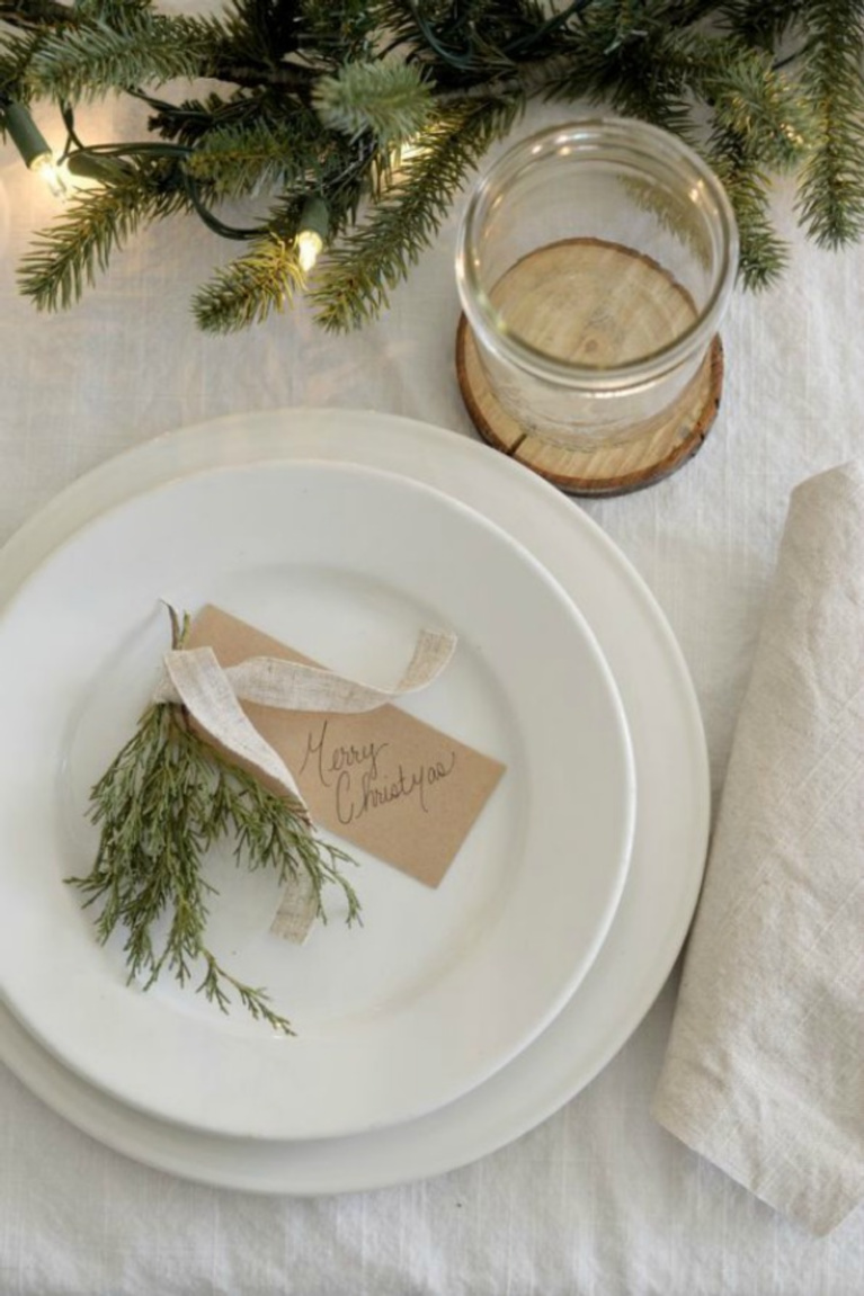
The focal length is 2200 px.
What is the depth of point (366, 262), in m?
0.720
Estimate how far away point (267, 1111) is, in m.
0.701
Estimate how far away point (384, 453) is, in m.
0.743
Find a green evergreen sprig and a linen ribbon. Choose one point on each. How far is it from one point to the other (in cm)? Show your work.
Green evergreen sprig: at (174, 849), depth ≈ 70.8 cm
Linen ribbon: at (283, 695), depth ≈ 72.4 cm
Gap in the image plane ≈ 6.0 cm
Depth gap = 72.4 − 70.8 = 1.6 cm
Total distance = √(gap in the image plane² + depth gap²) = √(6.0² + 1.6²) = 6.2 cm
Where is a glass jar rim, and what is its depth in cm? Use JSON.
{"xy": [597, 148], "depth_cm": 70.5}
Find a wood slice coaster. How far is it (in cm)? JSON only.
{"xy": [591, 332], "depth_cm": 73.9}
